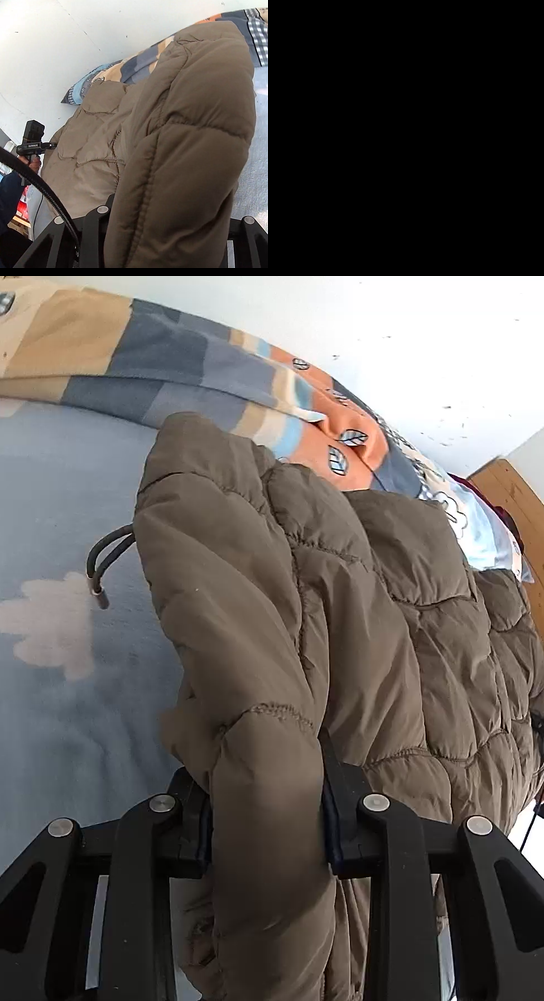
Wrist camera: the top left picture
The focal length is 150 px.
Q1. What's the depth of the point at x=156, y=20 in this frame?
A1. I'd say 0.721 meters.

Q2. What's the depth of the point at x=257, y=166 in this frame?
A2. I'd say 0.141 meters.

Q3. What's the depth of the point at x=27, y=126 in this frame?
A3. I'd say 0.389 meters.

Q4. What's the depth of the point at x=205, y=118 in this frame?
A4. I'd say 0.070 meters.

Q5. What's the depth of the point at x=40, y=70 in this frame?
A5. I'd say 0.885 meters.

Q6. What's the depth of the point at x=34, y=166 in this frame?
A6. I'd say 0.396 meters.

